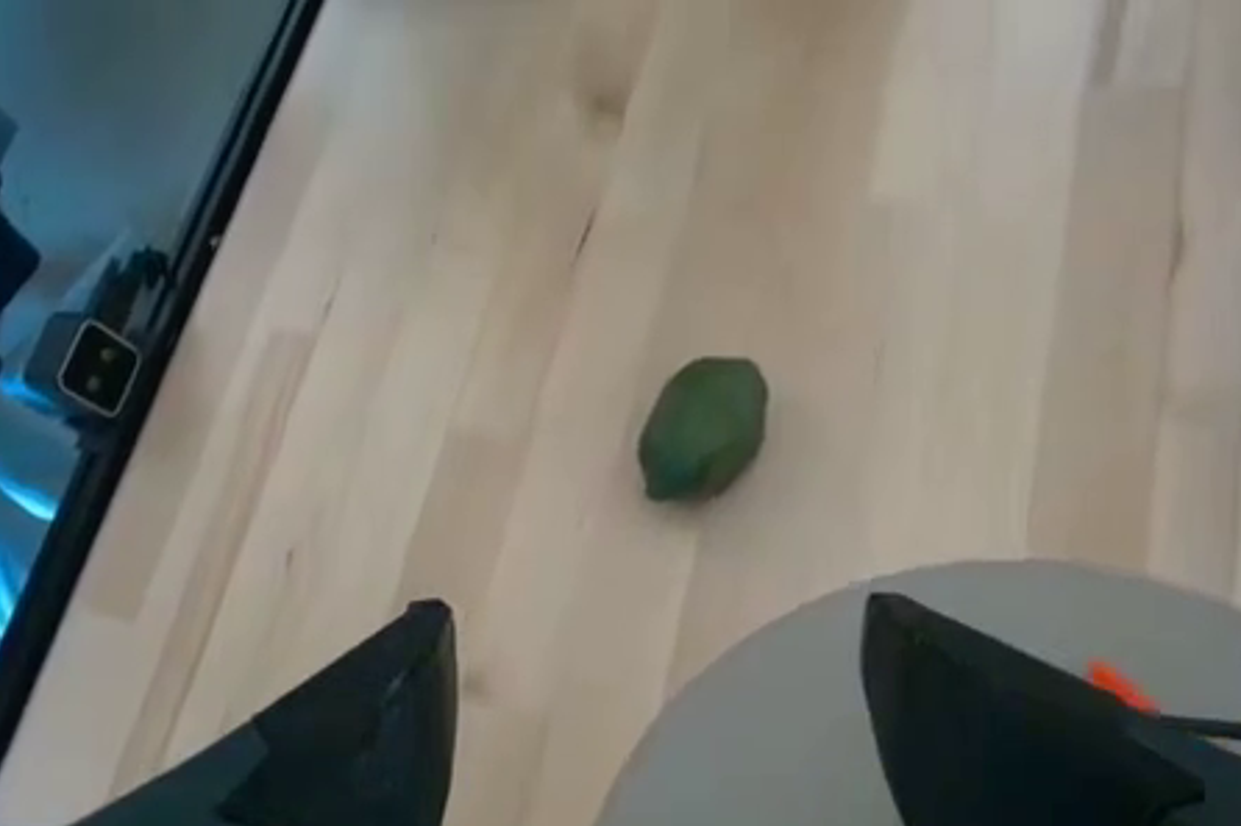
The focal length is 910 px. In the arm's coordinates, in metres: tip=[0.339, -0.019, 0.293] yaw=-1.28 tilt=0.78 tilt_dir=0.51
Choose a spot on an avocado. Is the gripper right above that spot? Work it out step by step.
Avocado: pixel (705, 432)
Spot straight below the gripper: (751, 807)
Error right in the picture ≈ -0.008 m
Error up in the picture ≈ 0.156 m
Picture right, in the arm's axes = (cos(yaw), sin(yaw)) = (cos(-1.28), sin(-1.28)) = (0.287, -0.958)
Picture up, in the arm's axes = (-sin(yaw), cos(yaw)) = (0.958, 0.287)
Move = error right × picture right + error up × picture up = -0.008 × (0.287, -0.958) + 0.156 × (0.958, 0.287) = (0.147, 0.052) m
New position = tip + move = (0.339, -0.019) + (0.147, 0.052) = (0.486, 0.033) m
Distance to move = √(0.147² + 0.052²) = 0.156 m
Lined up (within 0.02 m)? 0.156 ≥ 0.02, so no
